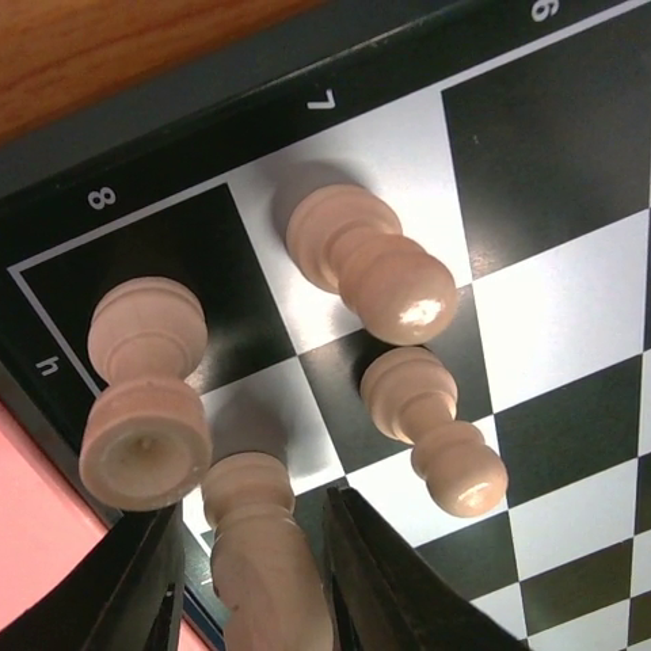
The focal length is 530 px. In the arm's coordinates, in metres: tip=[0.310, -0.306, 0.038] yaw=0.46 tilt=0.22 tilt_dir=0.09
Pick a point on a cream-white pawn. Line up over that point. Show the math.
Cream-white pawn: at (263, 568)
Going straight down, the gripper lands at: (255, 519)
Offset right in the picture ≈ -0.002 m
Offset up in the picture ≈ 0.007 m, after correcting for the viewing angle (in raw pixels, the point is below the landing spot)
Picture right, in the arm's axes = (cos(yaw), sin(yaw)) = (cos(0.46), sin(0.46)) = (0.896, 0.444)
Picture up, in the arm's axes = (-sin(yaw), cos(yaw)) = (-0.444, 0.896)
Move = offset right × picture right + offset up × picture up = -0.002 × (0.896, 0.444) + 0.007 × (-0.444, 0.896) = (-0.005, 0.005) m
Target = tip + move = (0.310, -0.306) + (-0.005, 0.005) = (0.305, -0.301) m
Length of the move = √((-0.005)² + 0.005²) = 0.007 m
Lined up to begin with (within 0.02 m)? 0.007 < 0.02, so yes
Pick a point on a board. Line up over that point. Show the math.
Board: at (520, 132)
Going straight down, the gripper lands at: (255, 519)
Offset right in the picture ≈ 0.041 m
Offset up in the picture ≈ 0.065 m
Picture right, in the arm's axes = (cos(yaw), sin(yaw)) = (cos(0.46), sin(0.46)) = (0.896, 0.444)
Picture up, in the arm's axes = (-sin(yaw), cos(yaw)) = (-0.444, 0.896)
Move = offset right × picture right + offset up × picture up = 0.041 × (0.896, 0.444) + 0.065 × (-0.444, 0.896) = (0.008, 0.076) m
Target = tip + move = (0.310, -0.306) + (0.008, 0.076) = (0.318, -0.230) m
Length of the move = √(0.008² + 0.076²) = 0.076 m
Lined up to begin with (within 0.02 m)? 0.076 ≥ 0.02, so no
